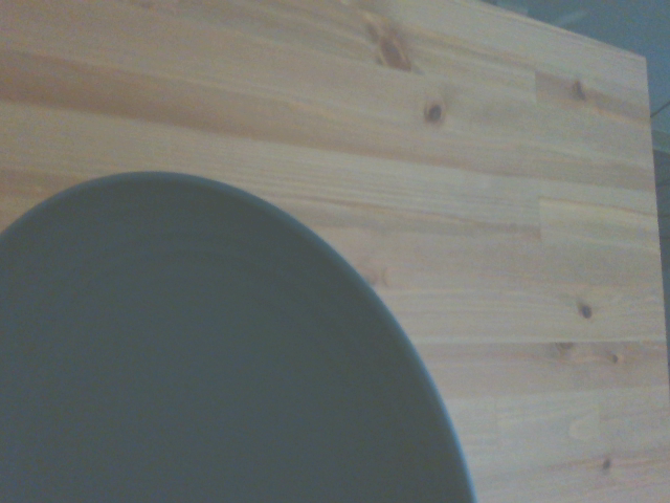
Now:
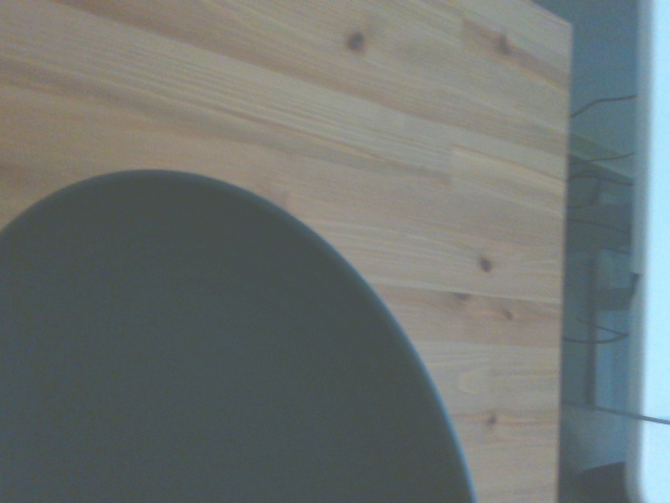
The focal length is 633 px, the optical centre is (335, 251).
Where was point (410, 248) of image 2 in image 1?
[508, 305]
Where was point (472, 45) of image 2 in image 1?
[548, 97]
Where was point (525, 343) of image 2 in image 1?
[633, 383]
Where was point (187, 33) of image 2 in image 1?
[287, 138]
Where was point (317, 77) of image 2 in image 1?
[404, 155]
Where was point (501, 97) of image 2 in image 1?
[583, 142]
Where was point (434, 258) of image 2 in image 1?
[533, 311]
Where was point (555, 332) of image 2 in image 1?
[663, 369]
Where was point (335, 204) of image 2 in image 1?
[432, 273]
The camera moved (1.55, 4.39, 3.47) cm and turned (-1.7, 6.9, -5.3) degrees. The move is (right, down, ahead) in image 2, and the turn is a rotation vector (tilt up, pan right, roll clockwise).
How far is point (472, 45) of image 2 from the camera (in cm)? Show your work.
Match in image 1: (548, 97)
Lens distortion: small
With the camera's turn undone = (548, 97) rotated by (1.7, -6.9, 5.3) degrees = (481, 99)
Shift in y = 99 - 45 = 54 px
Pixels from centre = 99 - 251 = -152 px
Depth = (focal length × move down - pixels from centre × move ahead) / shift = (633 × 4.39 - (-152) × 3.47) / 54 = (2778.87 - (-527.44)) / 54 = 3306.31 / 54 = 61.2 cm
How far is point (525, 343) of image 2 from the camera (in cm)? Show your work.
Match in image 1: (633, 383)
Lens distortion: small
With the camera's turn undone = (633, 383) rotated by (1.7, -6.9, 5.3) degrees = (531, 380)
Shift in y = 380 - 343 = 37 px
Pixels from centre = 380 - 251 = 129 px
Depth = (focal length × move down - pixels from centre × move ahead) / shift = (633 × 4.39 - 129 × 3.47) / 37 = (2778.87 - 447.63) / 37 = 2331.24 / 37 = 63.0 cm
